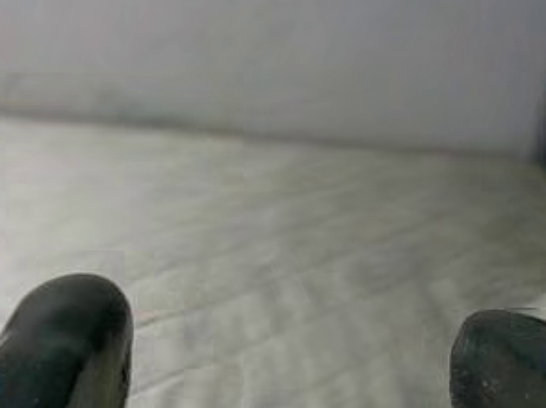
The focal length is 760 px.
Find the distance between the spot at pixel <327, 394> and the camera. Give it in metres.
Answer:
0.751 m, roughly.
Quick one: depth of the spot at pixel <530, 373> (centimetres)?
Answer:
8.2 cm.
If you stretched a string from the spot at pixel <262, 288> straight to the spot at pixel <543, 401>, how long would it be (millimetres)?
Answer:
My estimate is 861 mm.
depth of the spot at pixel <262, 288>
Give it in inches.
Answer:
Around 36.8 in.
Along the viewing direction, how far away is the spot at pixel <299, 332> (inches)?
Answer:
Around 33.6 in.
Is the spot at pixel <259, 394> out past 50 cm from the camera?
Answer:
yes
